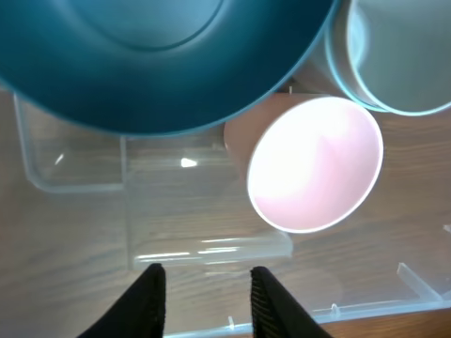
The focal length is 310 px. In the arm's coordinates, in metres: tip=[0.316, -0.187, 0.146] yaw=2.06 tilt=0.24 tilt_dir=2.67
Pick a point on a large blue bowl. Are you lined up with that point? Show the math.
Large blue bowl: at (139, 67)
Spot straight below the gripper: (171, 152)
Offset right in the image ≈ -0.019 m
Offset up in the image ≈ 0.064 m
Image right, in the arm's axes = (cos(yaw), sin(yaw)) = (cos(2.06), sin(2.06)) = (-0.470, 0.883)
Image up, in the arm's axes = (-sin(yaw), cos(yaw)) = (-0.883, -0.470)
Move = offset right × image right + offset up × image up = -0.019 × (-0.470, 0.883) + 0.064 × (-0.883, -0.470) = (-0.048, -0.047) m
Target = tip + move = (0.316, -0.187) + (-0.048, -0.047) = (0.268, -0.234) m
Distance to move = √((-0.048)² + (-0.047)²) = 0.067 m
Lined up (within 0.02 m)? 0.067 ≥ 0.02, so no
